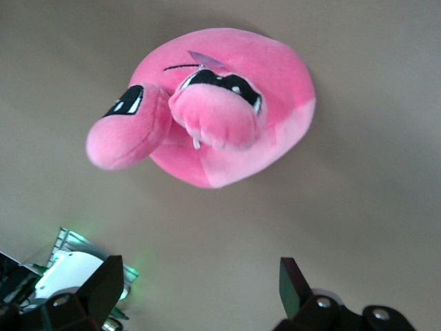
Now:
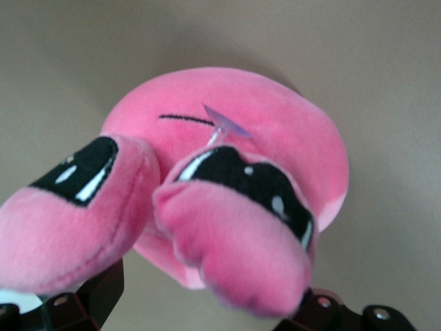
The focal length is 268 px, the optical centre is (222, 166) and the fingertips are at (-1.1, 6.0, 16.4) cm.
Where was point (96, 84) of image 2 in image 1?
[111, 72]
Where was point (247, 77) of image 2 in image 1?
[219, 31]
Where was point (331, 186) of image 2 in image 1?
[295, 95]
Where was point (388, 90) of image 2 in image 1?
[338, 15]
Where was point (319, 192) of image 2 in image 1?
[284, 99]
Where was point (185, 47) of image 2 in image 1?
[172, 23]
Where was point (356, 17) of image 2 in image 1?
out of view
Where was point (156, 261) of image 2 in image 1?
[182, 172]
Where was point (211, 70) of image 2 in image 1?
[193, 33]
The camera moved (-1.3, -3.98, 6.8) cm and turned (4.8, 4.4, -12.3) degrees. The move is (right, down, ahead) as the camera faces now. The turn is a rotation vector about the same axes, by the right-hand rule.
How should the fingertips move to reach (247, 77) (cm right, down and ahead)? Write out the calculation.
Match in image 1: (219, 31)
Lens distortion: small
Without the rotation = (219, 31) rotated by (-4.8, -4.4, 12.3) degrees = (224, 58)
Shift in x = 224 - 247 = -23 px
Pixels from centre = 224 - 222 = 2 px
Depth = (focal length * move right - pixels from centre * move ahead) / shift = (268 * (-1.3) - 2 * 6.8) / (-23) = (-348.4 - 13.6) / (-23) = -362 / (-23) = 15.7 cm
Right of the camera = (x - centre x) * depth / focal length = (247 - 222) * 15.7 / 268 = 1.5 cm
Down from the camera = (y - centre y) * depth / focal length = (77 - 166) * 15.7 / 268 = -5.2 cm
Offset = (right, down, depth) - fingertips = (1.5, -5.2, 15.7) - (-1.1, 6.0, 16.4) = (2.6, -11.2, -0.7) cm
Is that point where the fingertips would close? no
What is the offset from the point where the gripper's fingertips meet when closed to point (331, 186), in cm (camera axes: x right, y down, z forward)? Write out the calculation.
Match in image 1: (295, 95)
Lens distortion: small
Without the rotation = (295, 95) rotated by (-4.8, -4.4, 12.3) degrees = (283, 134)
Shift in y = 134 - 186 = -52 px
Pixels from centre = 134 - 166 = -32 px
Depth = (focal length * move down - pixels from centre * move ahead) / shift = (268 * (-3.98) - (-32) * 6.8) / (-52) = (-1066.64 - (-217.6)) / (-52) = -849.04 / (-52) = 16.3 cm
Right of the camera = (x - centre x) * depth / focal length = (331 - 222) * 16.3 / 268 = 6.6 cm
Down from the camera = (y - centre y) * depth / focal length = (186 - 166) * 16.3 / 268 = 1.2 cm
Offset = (right, down, depth) - fingertips = (6.6, 1.2, 16.3) - (-1.1, 6.0, 16.4) = (7.7, -4.8, -0.1) cm
Is that point where the fingertips would close? no
